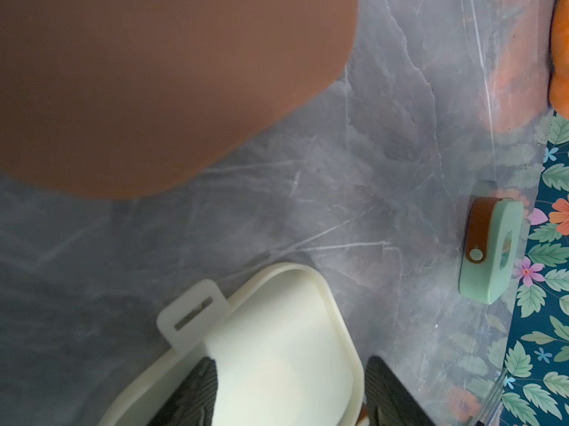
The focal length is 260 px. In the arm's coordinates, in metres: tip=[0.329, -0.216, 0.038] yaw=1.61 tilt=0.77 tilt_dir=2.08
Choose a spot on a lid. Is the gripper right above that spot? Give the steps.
Lid: pixel (291, 386)
Going straight down, the gripper lands at: (259, 339)
Offset right in the image ≈ 0.018 m
Offset up in the image ≈ -0.031 m
Image right, in the arm's axes = (cos(yaw), sin(yaw)) = (cos(1.61), sin(1.61)) = (-0.039, 0.999)
Image up, in the arm's axes = (-sin(yaw), cos(yaw)) = (-0.999, -0.039)
Move = offset right × image right + offset up × image up = 0.018 × (-0.039, 0.999) + (-0.031) × (-0.999, -0.039) = (0.030, 0.019) m
New position = tip + move = (0.329, -0.216) + (0.030, 0.019) = (0.359, -0.197) m
Distance to move = √(0.030² + 0.019²) = 0.036 m
Lined up (within 0.02 m)? 0.036 ≥ 0.02, so no
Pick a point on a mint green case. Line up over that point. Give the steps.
Mint green case: pixel (485, 278)
Going straight down, the gripper lands at: (259, 339)
Offset right in the image ≈ 0.261 m
Offset up in the image ≈ -0.029 m, after correcting for the viewing angle (in raw pixels, the point is above the landing spot)
Image right, in the arm's axes = (cos(yaw), sin(yaw)) = (cos(1.61), sin(1.61)) = (-0.039, 0.999)
Image up, in the arm's axes = (-sin(yaw), cos(yaw)) = (-0.999, -0.039)
Move = offset right × image right + offset up × image up = 0.261 × (-0.039, 0.999) + (-0.029) × (-0.999, -0.039) = (0.019, 0.262) m
New position = tip + move = (0.329, -0.216) + (0.019, 0.262) = (0.348, 0.046) m
Distance to move = √(0.019² + 0.262²) = 0.263 m
Lined up already (within 0.02 m)? 0.263 ≥ 0.02, so no
